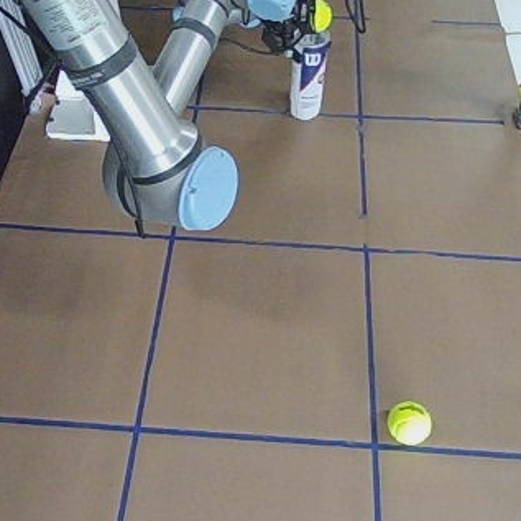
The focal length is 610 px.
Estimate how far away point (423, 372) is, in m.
1.085
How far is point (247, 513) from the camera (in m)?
0.949
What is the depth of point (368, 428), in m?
1.027
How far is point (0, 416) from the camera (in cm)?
103.5
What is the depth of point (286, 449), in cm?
100.6
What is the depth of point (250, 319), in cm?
114.4
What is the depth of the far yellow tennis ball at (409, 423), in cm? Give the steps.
Physical span ≈ 6.8 cm
Edges: (394, 408), (424, 438)
Span in the image = sqrt((424 - 394)^2 + (438 - 408)^2) = 42 px
Depth = focal length * physical span / span in the image = 610 * 6.8 / 42 = 98.8 cm
